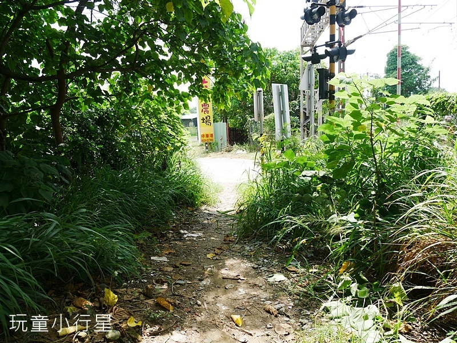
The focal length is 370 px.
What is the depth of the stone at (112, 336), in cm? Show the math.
Opposite edges: (105, 335), (120, 335)
Real size ≈ 10.7 cm
Size in pixels = 120 − 105 = 15 px
Depth = focal length × real size ÷ size in pixels = 370 × 10.7 ÷ 15 = 263.9 cm
